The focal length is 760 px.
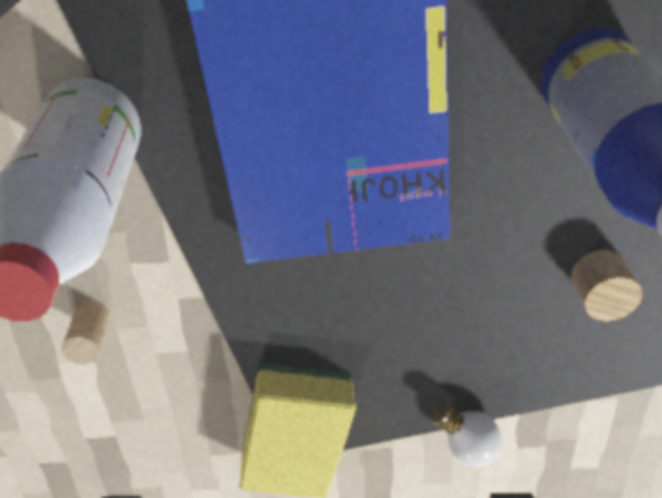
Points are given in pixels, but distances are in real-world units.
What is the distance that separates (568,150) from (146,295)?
26.8cm

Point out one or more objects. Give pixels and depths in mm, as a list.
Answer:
- bottle [55, 198]: 307 mm
- bulb [469, 435]: 521 mm
- book [328, 80]: 379 mm
- cylinder [86, 332]: 455 mm
- sponge [295, 431]: 508 mm

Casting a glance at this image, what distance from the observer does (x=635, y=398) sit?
55.3 cm

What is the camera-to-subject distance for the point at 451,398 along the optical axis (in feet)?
1.778

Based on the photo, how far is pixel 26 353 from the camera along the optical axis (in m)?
0.505

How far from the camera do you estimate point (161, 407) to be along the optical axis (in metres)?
0.540

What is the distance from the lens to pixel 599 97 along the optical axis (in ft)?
1.131

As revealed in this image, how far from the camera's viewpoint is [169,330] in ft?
1.634

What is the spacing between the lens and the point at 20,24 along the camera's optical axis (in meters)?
0.378

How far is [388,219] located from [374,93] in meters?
0.076

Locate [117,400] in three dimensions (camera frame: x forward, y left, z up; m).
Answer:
(0.534, 0.155, -0.109)

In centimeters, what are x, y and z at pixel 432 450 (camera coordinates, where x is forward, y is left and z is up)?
(57.9, -7.8, -15.5)

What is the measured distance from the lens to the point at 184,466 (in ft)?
1.899
